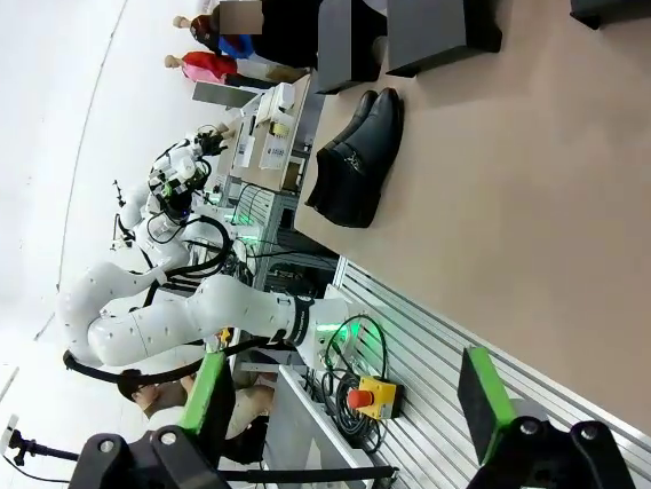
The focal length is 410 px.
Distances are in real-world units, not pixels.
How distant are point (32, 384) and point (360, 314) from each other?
11.488ft

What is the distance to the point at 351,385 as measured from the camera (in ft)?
3.056

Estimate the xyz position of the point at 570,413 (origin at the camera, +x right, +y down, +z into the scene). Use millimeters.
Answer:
(317, 220, 440)

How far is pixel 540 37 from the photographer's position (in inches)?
17.15

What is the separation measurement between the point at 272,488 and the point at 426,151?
1160 mm

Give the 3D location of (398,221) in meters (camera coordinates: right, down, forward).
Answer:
(0.122, -0.038, 0.682)

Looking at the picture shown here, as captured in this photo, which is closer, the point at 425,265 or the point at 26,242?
the point at 425,265

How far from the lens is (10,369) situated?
297.3 cm

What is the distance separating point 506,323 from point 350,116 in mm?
669

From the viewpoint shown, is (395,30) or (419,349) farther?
(419,349)

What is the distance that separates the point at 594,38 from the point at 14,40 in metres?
6.009

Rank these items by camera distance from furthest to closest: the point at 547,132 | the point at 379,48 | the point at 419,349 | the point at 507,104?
the point at 379,48 → the point at 419,349 → the point at 507,104 → the point at 547,132

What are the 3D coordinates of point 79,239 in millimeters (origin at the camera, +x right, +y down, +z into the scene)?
(-2972, -58, 4397)

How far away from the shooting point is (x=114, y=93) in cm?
446.4

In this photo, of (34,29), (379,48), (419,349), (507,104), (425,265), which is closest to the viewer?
(507,104)

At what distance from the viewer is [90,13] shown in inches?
164.86

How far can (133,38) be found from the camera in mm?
4472

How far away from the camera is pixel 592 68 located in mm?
360

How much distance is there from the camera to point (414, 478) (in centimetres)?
69.6

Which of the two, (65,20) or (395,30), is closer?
(395,30)

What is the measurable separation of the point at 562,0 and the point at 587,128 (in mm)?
193

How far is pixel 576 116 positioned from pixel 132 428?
11.458 feet

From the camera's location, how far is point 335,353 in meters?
1.007
